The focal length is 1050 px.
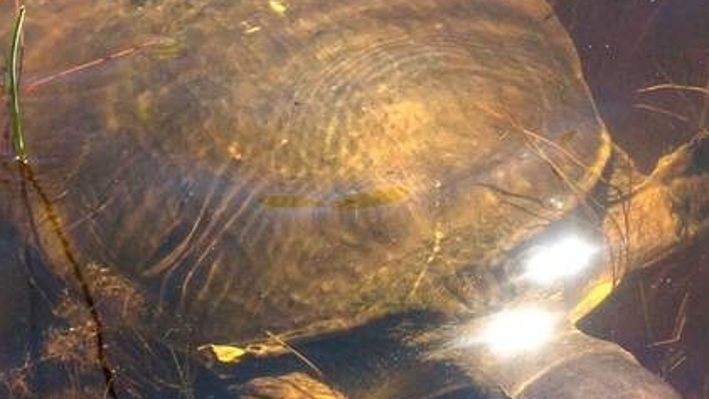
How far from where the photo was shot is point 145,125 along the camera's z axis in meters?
2.83

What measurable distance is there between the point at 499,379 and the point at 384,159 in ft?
2.50

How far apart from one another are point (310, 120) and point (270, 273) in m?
0.43

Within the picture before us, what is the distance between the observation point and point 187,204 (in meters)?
2.82

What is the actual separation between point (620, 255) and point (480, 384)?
1.85 feet

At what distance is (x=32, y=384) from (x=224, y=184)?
0.82 m

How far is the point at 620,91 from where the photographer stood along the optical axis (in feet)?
10.6

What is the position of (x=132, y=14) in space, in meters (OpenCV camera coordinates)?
(-0.63, -0.53, 3.02)

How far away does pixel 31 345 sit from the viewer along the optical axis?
3.00 meters

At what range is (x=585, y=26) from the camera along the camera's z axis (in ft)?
10.8

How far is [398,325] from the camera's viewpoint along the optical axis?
2.99 metres

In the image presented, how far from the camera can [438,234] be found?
283 cm

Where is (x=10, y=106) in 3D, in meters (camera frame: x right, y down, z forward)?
(-0.95, -0.26, 2.95)

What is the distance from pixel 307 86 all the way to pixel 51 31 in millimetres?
854

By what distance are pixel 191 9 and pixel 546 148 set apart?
3.52 ft

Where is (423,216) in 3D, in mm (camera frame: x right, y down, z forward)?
(186, 46, 2801)

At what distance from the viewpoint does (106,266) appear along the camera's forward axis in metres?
2.93

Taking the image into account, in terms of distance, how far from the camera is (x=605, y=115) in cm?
320
